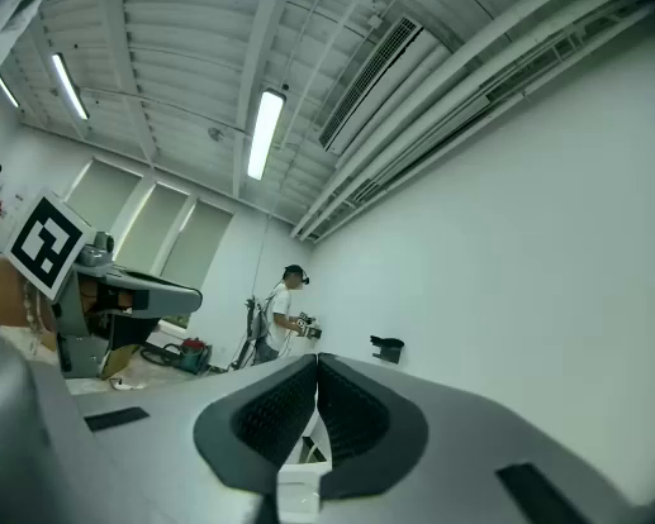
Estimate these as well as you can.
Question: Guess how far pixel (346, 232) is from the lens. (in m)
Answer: approximately 2.685m

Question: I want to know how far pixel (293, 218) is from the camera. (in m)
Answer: approximately 3.455m

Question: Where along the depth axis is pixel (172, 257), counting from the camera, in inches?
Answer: approximately 100.4in

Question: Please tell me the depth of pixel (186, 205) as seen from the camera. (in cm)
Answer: approximately 281.6cm

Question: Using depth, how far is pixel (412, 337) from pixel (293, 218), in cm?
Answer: approximately 294.6cm

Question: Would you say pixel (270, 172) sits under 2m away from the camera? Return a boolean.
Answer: false

